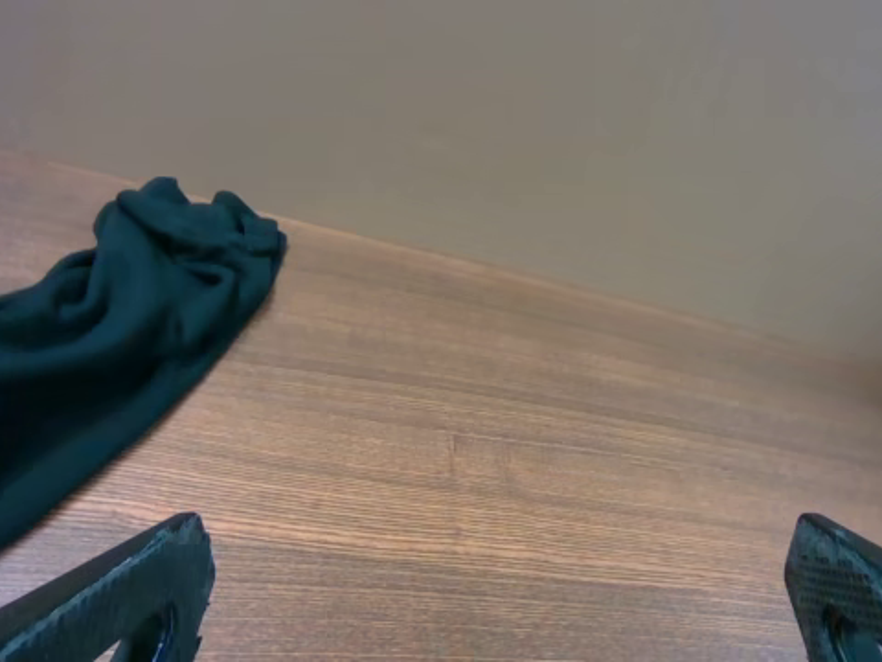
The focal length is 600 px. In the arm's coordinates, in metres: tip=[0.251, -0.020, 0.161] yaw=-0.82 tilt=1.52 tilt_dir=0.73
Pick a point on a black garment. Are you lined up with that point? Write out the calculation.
Black garment: at (56, 365)
Spot straight below the gripper: below the image
Error right in the image ≈ -0.176 m
Error up in the image ≈ 0.165 m
Image right, in the arm's axes = (cos(yaw), sin(yaw)) = (cos(-0.82), sin(-0.82)) = (0.682, -0.731)
Image up, in the arm's axes = (-sin(yaw), cos(yaw)) = (0.731, 0.682)
Move = error right × image right + error up × image up = -0.176 × (0.682, -0.731) + 0.165 × (0.731, 0.682) = (0.001, 0.241) m
New position = tip + move = (0.251, -0.020) + (0.001, 0.241) = (0.252, 0.221) m
Length of the move = √(0.001² + 0.241²) = 0.241 m
Lined up (within 0.02 m)? 0.241 ≥ 0.02, so no
